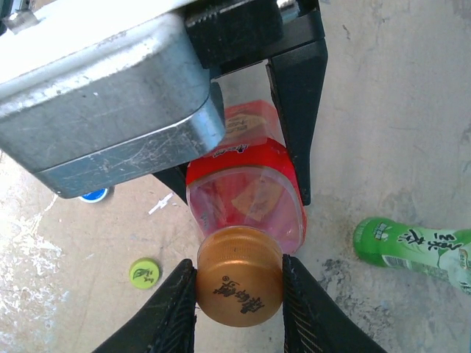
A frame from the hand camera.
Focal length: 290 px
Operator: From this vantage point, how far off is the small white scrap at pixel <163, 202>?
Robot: Approx. 0.312 m.
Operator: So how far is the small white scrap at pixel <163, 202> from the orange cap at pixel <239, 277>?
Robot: Approx. 0.237 m.
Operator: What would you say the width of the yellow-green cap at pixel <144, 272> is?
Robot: Approx. 0.029 m.
